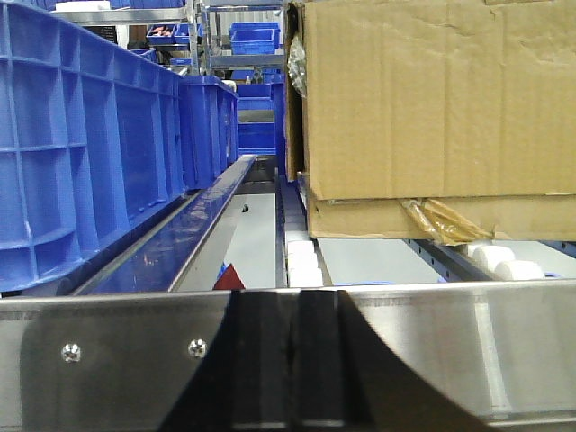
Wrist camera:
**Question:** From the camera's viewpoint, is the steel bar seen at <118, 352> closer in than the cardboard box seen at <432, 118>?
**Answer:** Yes.

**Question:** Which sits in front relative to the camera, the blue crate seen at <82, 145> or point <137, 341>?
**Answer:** Point <137, 341>.

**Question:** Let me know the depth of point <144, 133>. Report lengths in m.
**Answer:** ~0.46 m.

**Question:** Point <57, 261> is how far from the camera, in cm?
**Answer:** ~29 cm.

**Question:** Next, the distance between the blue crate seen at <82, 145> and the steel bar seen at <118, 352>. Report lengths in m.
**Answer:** ~0.16 m.

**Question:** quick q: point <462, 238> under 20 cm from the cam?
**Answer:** No.

